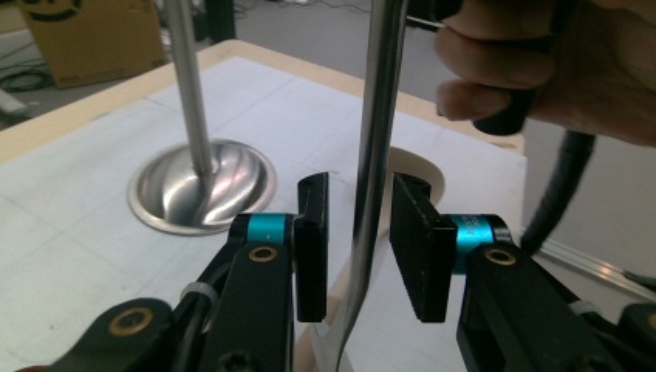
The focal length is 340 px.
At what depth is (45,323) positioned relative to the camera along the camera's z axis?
0.238m

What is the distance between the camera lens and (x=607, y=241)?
4.299 feet

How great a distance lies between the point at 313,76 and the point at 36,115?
1422 mm

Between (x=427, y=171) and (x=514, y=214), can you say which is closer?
(x=427, y=171)

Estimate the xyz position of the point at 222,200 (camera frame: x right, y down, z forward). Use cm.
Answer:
(-10.4, 1.6, 33.4)

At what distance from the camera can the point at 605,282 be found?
1160mm

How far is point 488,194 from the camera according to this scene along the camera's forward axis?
0.403 m

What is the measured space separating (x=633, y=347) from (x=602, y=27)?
0.146 metres

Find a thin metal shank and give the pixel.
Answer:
(375, 155)

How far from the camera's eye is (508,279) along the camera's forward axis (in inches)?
2.48

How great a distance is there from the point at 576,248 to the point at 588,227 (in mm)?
170

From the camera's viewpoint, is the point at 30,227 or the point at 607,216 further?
the point at 607,216

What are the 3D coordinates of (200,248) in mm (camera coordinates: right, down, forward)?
(-113, 57, 298)

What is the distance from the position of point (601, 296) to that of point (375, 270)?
123.3 cm

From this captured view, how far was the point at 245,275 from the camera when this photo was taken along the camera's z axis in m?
0.064

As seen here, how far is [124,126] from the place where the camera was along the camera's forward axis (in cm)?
41.5

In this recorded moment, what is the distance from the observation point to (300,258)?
0.079m

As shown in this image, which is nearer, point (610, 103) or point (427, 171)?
point (610, 103)
